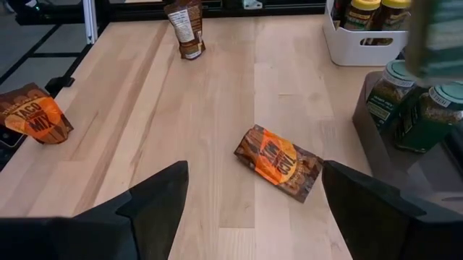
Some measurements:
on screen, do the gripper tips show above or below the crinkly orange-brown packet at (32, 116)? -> Below.
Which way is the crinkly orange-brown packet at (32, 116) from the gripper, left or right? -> Left.
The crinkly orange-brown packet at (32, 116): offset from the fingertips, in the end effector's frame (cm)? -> Left by 32.4 centimetres, then down by 4.9 centimetres, then forward by 25.1 centimetres.
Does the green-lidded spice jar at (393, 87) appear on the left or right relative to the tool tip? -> Right.
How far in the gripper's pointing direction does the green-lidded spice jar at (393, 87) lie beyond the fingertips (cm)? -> Around 22.1 centimetres.
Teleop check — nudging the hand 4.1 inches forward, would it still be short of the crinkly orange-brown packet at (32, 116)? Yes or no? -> Yes.
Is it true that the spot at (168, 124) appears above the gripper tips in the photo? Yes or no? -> Yes.
